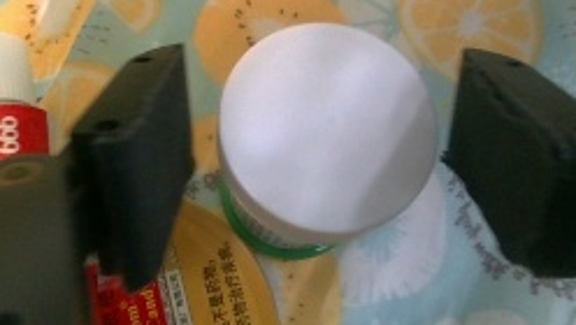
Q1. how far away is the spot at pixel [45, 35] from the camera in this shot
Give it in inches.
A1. Estimated at 4.6 in.

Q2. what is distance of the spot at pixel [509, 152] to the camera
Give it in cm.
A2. Looks like 8.8 cm.

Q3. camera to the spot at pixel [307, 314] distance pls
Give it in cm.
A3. Roughly 13.2 cm.

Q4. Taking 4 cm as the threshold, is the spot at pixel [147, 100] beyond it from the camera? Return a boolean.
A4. True

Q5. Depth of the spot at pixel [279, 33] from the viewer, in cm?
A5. Around 9.1 cm.

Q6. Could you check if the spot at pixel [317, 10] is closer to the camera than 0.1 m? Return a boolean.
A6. False

